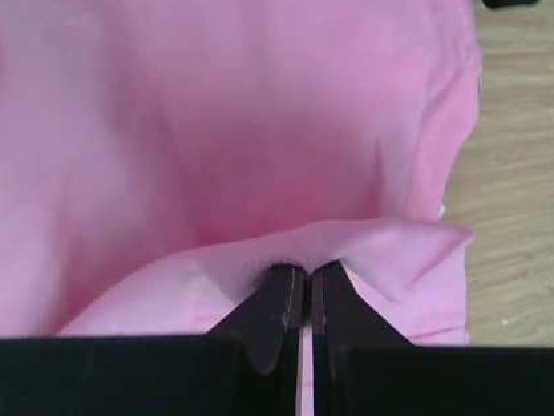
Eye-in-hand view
Q1. Is the camera more than 33 centimeters away from point (68, 208)?
A1. nope

Q2. If I'm looking through this camera, how far away is point (168, 126)?
A2. roughly 20.0 centimeters

Q3. Is it point (88, 324) or point (486, 129) that's closer to the camera?
A3. point (88, 324)

Q4. Straight-line distance, point (68, 208) to point (168, 126)?
A4. roughly 4.8 centimeters

Q5. Which one is closer to the lens, point (396, 37) or point (444, 161), in this image?
A5. point (396, 37)

Q6. What's the distance to point (461, 103) from the camera position?
A6. roughly 23.2 centimeters

Q7. How far is point (444, 161) away from point (88, 324)?
A7. roughly 17.3 centimeters

